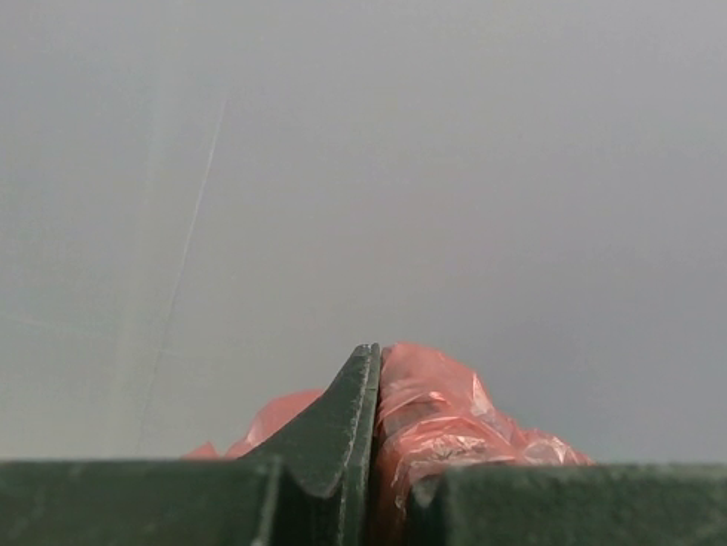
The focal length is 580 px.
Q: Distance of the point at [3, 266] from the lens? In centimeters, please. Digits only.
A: 51.3
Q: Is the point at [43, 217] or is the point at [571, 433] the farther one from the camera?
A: point at [571, 433]
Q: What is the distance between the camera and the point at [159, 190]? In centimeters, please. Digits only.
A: 48.0
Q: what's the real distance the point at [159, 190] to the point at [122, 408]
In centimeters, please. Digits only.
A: 25.7
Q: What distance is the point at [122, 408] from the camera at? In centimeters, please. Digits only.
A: 60.6
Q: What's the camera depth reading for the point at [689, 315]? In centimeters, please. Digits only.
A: 55.8
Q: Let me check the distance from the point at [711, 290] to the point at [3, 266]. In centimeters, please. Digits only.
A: 64.7
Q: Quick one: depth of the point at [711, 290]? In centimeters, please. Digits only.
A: 54.2
